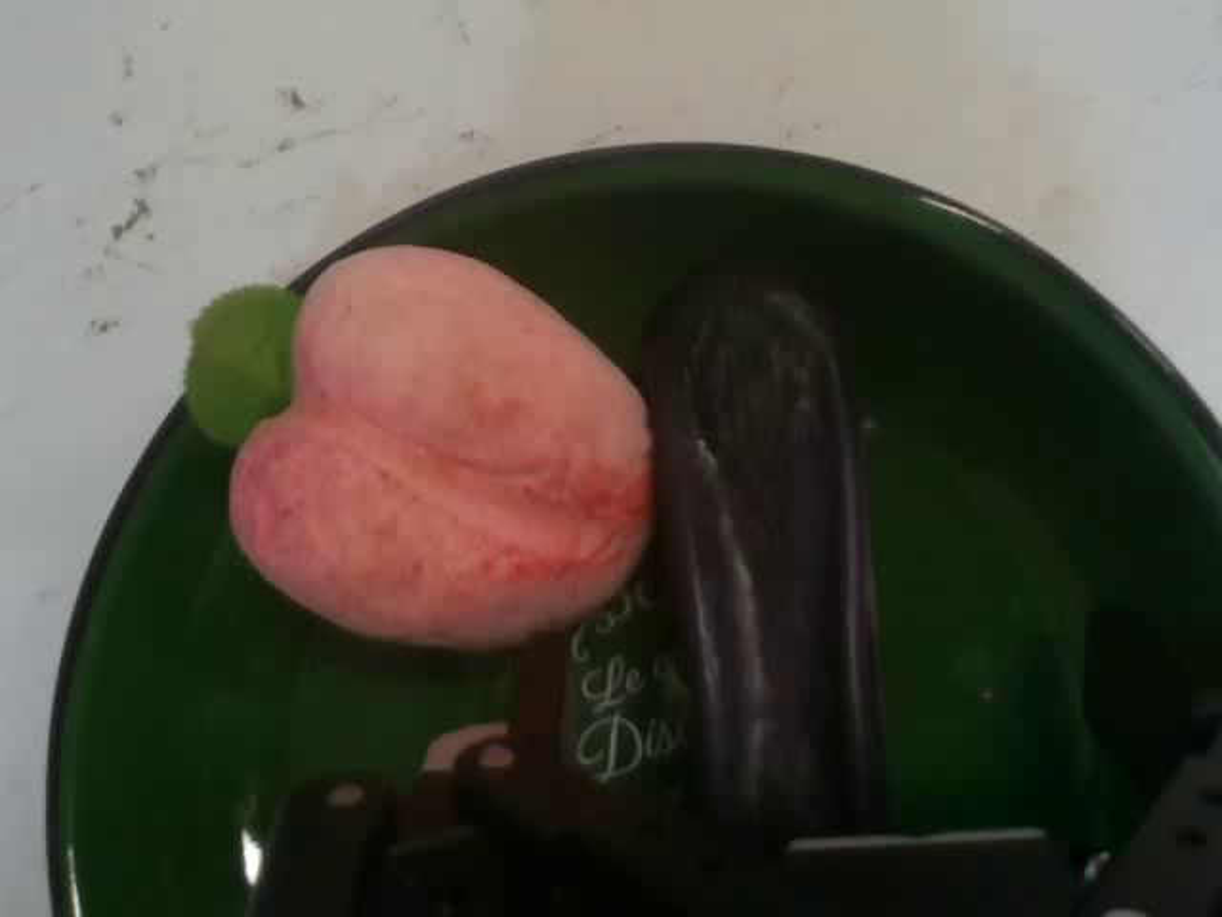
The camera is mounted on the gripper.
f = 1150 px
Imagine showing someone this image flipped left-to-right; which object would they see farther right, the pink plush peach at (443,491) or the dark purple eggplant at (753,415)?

the pink plush peach

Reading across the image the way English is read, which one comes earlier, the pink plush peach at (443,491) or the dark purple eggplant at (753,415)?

the pink plush peach

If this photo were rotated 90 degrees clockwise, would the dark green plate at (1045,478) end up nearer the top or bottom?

bottom

